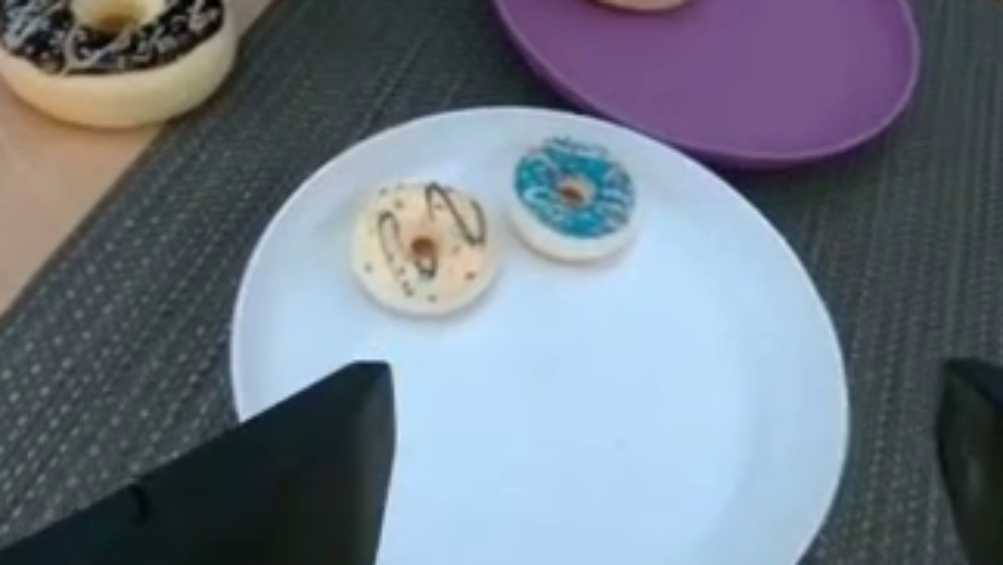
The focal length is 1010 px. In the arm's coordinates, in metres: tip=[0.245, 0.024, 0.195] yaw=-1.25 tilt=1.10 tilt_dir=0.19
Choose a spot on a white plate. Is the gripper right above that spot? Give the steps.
White plate: at (625, 398)
Spot straight below the gripper: below the picture
Error right in the picture ≈ 0.050 m
Error up in the picture ≈ 0.127 m
Picture right, in the arm's axes = (cos(yaw), sin(yaw)) = (cos(-1.25), sin(-1.25)) = (0.315, -0.949)
Picture up, in the arm's axes = (-sin(yaw), cos(yaw)) = (0.949, 0.315)
Move = error right × picture right + error up × picture up = 0.050 × (0.315, -0.949) + 0.127 × (0.949, 0.315) = (0.136, -0.007) m
Target = tip + move = (0.245, 0.024) + (0.136, -0.007) = (0.381, 0.017) m
Length of the move = √(0.136² + (-0.007)²) = 0.136 m
Lined up (within 0.02 m)? 0.136 ≥ 0.02, so no
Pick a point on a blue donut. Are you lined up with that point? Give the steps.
Blue donut: at (563, 166)
Spot straight below the gripper: below the picture
Error right in the picture ≈ 0.022 m
Error up in the picture ≈ 0.207 m
Picture right, in the arm's axes = (cos(yaw), sin(yaw)) = (cos(-1.25), sin(-1.25)) = (0.315, -0.949)
Picture up, in the arm's axes = (-sin(yaw), cos(yaw)) = (0.949, 0.315)
Move = error right × picture right + error up × picture up = 0.022 × (0.315, -0.949) + 0.207 × (0.949, 0.315) = (0.203, 0.044) m
Target = tip + move = (0.245, 0.024) + (0.203, 0.044) = (0.448, 0.068) m
Length of the move = √(0.203² + 0.044²) = 0.208 m
Lined up (within 0.02 m)? 0.208 ≥ 0.02, so no
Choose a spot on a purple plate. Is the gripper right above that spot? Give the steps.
Purple plate: at (765, 76)
Spot straight below the gripper: below the picture
Error right in the picture ≈ 0.114 m
Error up in the picture ≈ 0.293 m
Picture right, in the arm's axes = (cos(yaw), sin(yaw)) = (cos(-1.25), sin(-1.25)) = (0.315, -0.949)
Picture up, in the arm's axes = (-sin(yaw), cos(yaw)) = (0.949, 0.315)
Move = error right × picture right + error up × picture up = 0.114 × (0.315, -0.949) + 0.293 × (0.949, 0.315) = (0.314, -0.016) m
Target = tip + move = (0.245, 0.024) + (0.314, -0.016) = (0.559, 0.008) m
Length of the move = √(0.314² + (-0.016)²) = 0.314 m
Lined up (within 0.02 m)? 0.314 ≥ 0.02, so no
